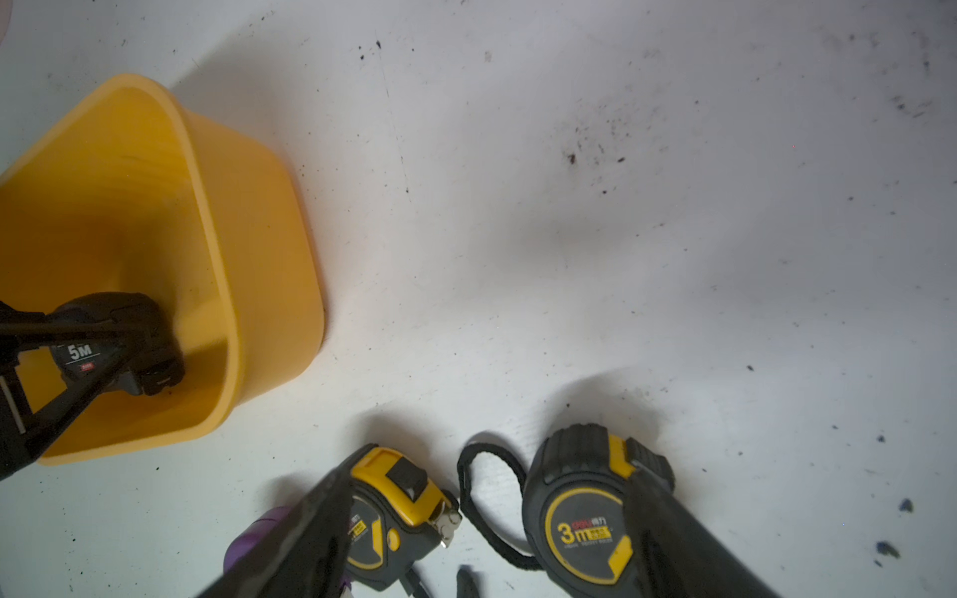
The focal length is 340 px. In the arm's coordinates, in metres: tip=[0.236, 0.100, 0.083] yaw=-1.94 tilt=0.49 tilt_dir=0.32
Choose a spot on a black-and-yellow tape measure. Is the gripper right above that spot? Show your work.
Black-and-yellow tape measure: pixel (583, 466)
Spot straight below the gripper: (533, 389)
Gap right in the picture ≈ 0.026 m
Gap up in the picture ≈ -0.014 m
Picture right, in the arm's axes = (cos(yaw), sin(yaw)) = (cos(-1.94), sin(-1.94)) = (-0.361, -0.933)
Picture up, in the arm's axes = (-sin(yaw), cos(yaw)) = (0.933, -0.361)
Move = gap right * picture right + gap up * picture up = 0.026 * (-0.361, -0.933) + (-0.014) * (0.933, -0.361) = (-0.022, -0.019) m
Target = tip + move = (0.236, 0.100) + (-0.022, -0.019) = (0.214, 0.081) m
Distance to move = sqrt((-0.022)^2 + (-0.019)^2) = 0.029 m
Lined up (within 0.02 m)? 0.029 >= 0.02, so no
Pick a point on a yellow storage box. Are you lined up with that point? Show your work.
Yellow storage box: pixel (147, 202)
Spot straight below the gripper: (533, 389)
Gap right in the picture ≈ -0.283 m
Gap up in the picture ≈ 0.100 m
Picture right, in the arm's axes = (cos(yaw), sin(yaw)) = (cos(-1.94), sin(-1.94)) = (-0.361, -0.933)
Picture up, in the arm's axes = (-sin(yaw), cos(yaw)) = (0.933, -0.361)
Move = gap right * picture right + gap up * picture up = -0.283 * (-0.361, -0.933) + 0.100 * (0.933, -0.361) = (0.195, 0.228) m
Target = tip + move = (0.236, 0.100) + (0.195, 0.228) = (0.431, 0.328) m
Distance to move = sqrt(0.195^2 + 0.228^2) = 0.300 m
Lined up (within 0.02 m)? 0.300 >= 0.02, so no
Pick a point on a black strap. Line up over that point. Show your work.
Black strap: pixel (523, 561)
Spot straight below the gripper: (533, 389)
Gap right in the picture ≈ -0.004 m
Gap up in the picture ≈ -0.087 m
Picture right, in the arm's axes = (cos(yaw), sin(yaw)) = (cos(-1.94), sin(-1.94)) = (-0.361, -0.933)
Picture up, in the arm's axes = (-sin(yaw), cos(yaw)) = (0.933, -0.361)
Move = gap right * picture right + gap up * picture up = -0.004 * (-0.361, -0.933) + (-0.087) * (0.933, -0.361) = (-0.080, 0.035) m
Target = tip + move = (0.236, 0.100) + (-0.080, 0.035) = (0.156, 0.135) m
Distance to move = sqrt((-0.080)^2 + 0.035^2) = 0.087 m
Lined up already (within 0.02 m)? 0.087 >= 0.02, so no
